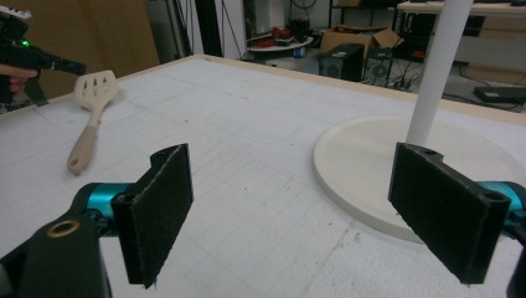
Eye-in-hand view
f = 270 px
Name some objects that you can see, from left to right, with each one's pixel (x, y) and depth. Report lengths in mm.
1. beige slotted spatula: [93, 91], 509 mm
2. cardboard box: [333, 37], 2599 mm
3. black computer tower: [344, 61], 1673 mm
4. black computer tower: [378, 62], 1674 mm

